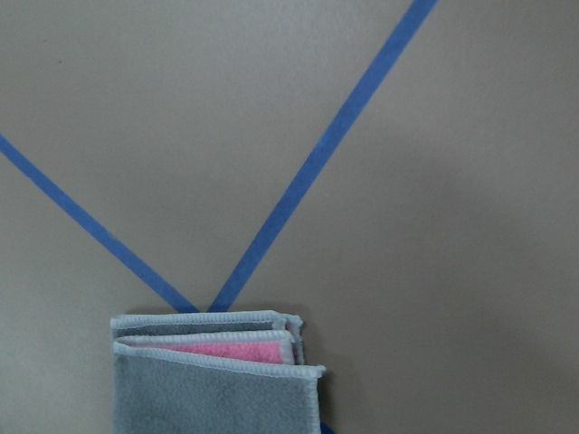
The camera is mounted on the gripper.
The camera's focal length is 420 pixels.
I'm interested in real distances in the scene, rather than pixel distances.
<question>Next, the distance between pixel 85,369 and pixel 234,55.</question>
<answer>22.1 centimeters</answer>
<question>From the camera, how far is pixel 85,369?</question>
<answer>27.3 centimeters</answer>
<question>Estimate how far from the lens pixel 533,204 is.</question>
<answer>18.5 centimeters</answer>
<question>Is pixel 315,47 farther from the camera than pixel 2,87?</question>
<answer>nope</answer>
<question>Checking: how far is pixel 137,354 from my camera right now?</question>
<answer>23.9 centimeters</answer>
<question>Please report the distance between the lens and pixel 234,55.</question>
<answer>23.4 centimeters</answer>
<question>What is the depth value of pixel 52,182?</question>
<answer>28.1 centimeters</answer>
